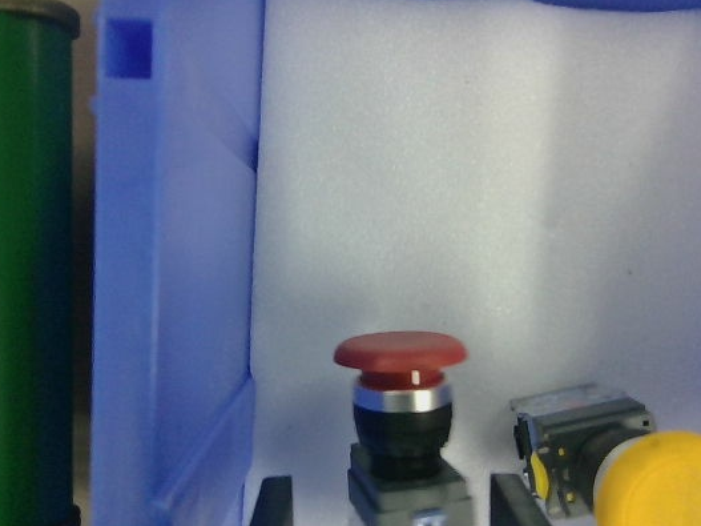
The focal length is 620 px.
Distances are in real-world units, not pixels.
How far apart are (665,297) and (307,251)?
0.421ft

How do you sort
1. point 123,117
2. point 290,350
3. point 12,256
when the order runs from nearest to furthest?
point 123,117
point 12,256
point 290,350

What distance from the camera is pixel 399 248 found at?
219mm

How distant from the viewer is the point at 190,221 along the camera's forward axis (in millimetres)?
129

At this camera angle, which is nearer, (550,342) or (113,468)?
(113,468)

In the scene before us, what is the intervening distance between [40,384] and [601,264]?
188mm

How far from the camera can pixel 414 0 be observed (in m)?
0.217

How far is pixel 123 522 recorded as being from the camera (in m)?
0.108

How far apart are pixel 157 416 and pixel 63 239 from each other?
0.096m

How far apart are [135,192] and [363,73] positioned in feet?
0.420

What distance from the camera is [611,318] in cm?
22.1

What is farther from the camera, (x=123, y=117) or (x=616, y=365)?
(x=616, y=365)

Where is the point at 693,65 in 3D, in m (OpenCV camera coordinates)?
(0.120, -0.069, 0.220)

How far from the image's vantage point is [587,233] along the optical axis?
0.722 feet

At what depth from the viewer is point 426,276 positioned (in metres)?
0.219

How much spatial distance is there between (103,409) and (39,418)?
0.088 meters

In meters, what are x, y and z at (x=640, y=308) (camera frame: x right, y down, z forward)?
(0.103, 0.016, 0.221)

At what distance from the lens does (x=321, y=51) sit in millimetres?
216

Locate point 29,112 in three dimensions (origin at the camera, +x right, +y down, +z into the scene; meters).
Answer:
(-0.091, -0.043, 0.177)

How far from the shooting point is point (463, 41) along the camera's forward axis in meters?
0.217

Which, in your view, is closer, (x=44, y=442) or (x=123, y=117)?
(x=123, y=117)

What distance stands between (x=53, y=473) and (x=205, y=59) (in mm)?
130

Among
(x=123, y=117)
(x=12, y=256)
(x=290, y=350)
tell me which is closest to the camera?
(x=123, y=117)
